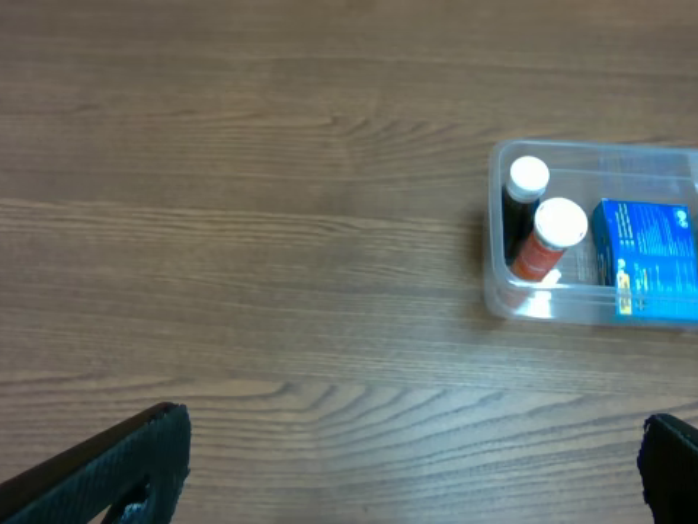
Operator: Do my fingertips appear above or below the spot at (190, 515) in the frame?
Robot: above
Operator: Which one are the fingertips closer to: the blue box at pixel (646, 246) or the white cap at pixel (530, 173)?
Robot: white cap
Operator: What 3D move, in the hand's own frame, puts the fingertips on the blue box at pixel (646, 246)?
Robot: 20.6 cm right, then 9.9 cm down, then 31.3 cm forward
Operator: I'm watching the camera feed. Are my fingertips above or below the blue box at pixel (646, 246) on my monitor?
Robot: below
